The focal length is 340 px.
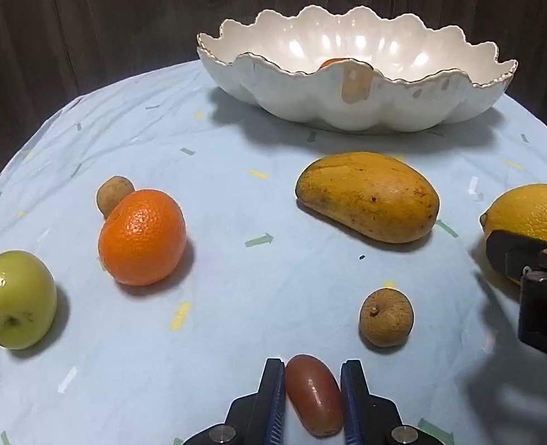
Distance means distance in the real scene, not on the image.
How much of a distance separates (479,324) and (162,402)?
0.139 metres

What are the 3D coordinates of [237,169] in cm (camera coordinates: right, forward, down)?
(-2.4, 22.8, -3.6)

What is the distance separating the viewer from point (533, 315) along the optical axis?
6.8 centimetres

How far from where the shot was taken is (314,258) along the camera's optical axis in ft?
0.536

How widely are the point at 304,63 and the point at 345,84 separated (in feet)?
0.666

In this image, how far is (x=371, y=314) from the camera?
0.119 metres

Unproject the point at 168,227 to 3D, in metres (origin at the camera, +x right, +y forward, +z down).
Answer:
(-0.048, 0.150, 0.001)

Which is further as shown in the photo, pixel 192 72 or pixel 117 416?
pixel 192 72

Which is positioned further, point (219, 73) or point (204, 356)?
point (219, 73)

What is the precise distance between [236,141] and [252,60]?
7.3cm

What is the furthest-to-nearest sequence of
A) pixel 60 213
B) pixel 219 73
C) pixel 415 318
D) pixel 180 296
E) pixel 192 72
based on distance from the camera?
1. pixel 192 72
2. pixel 219 73
3. pixel 60 213
4. pixel 180 296
5. pixel 415 318

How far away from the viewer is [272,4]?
0.510 m

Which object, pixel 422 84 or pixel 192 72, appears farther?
pixel 192 72

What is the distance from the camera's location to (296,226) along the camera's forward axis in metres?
0.182

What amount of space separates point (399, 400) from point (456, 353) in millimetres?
33

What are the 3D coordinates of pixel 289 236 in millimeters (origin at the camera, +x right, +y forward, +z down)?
(8, 177, 7)

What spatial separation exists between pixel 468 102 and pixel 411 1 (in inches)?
18.08

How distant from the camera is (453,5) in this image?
19.59 inches

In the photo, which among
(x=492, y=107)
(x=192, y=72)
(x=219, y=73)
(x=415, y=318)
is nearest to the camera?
(x=415, y=318)

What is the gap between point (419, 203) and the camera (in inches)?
5.85

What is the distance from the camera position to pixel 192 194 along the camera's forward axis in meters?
0.212

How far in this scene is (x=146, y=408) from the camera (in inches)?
4.48

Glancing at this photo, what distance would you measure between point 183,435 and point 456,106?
24.2 cm
